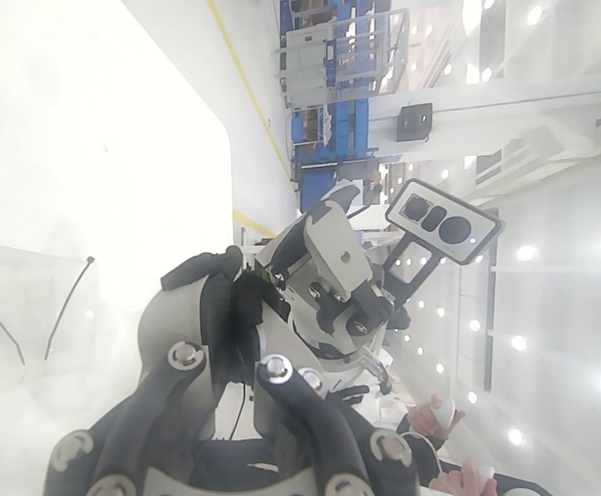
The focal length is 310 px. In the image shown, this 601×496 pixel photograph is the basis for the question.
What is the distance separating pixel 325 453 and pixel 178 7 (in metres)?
2.514

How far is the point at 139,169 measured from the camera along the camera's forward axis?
400mm

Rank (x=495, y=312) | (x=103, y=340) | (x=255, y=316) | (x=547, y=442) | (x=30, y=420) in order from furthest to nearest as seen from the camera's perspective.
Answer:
(x=495, y=312) → (x=547, y=442) → (x=103, y=340) → (x=30, y=420) → (x=255, y=316)

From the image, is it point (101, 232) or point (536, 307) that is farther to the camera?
point (536, 307)

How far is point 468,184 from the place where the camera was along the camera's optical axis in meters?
6.685

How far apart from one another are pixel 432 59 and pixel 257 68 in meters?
3.754

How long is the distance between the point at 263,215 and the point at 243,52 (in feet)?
5.395

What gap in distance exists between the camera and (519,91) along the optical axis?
5663mm

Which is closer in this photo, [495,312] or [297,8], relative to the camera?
[297,8]

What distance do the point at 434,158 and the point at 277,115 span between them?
2982mm

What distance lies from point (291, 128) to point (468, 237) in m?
5.938

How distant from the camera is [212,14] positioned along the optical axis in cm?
249.8

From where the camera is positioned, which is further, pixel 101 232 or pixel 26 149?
pixel 101 232

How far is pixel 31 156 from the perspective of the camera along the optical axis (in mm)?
240

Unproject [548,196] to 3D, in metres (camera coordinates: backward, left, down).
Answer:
(-5.875, -3.685, -0.698)

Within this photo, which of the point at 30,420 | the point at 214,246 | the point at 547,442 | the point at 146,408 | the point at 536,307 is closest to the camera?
the point at 146,408

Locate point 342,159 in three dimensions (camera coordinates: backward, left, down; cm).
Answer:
(-599.2, -62.5, -148.6)

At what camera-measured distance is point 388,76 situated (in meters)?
6.061

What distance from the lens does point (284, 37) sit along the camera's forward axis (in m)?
5.082

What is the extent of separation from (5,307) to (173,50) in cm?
213.5

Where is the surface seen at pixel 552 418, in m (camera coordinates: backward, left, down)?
(-5.061, -3.512, 2.501)

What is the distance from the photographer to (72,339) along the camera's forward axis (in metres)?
0.260

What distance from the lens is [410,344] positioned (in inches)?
288.79
